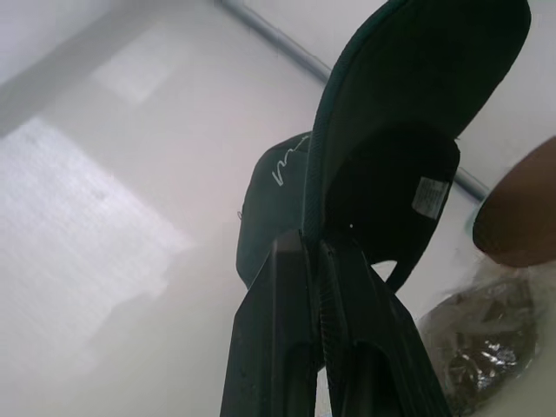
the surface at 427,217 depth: 18.3 cm
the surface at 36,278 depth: 50.3 cm
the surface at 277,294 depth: 6.9 cm
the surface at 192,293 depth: 56.0 cm
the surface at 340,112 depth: 9.6 cm
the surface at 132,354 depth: 51.0 cm
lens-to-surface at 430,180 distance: 17.9 cm
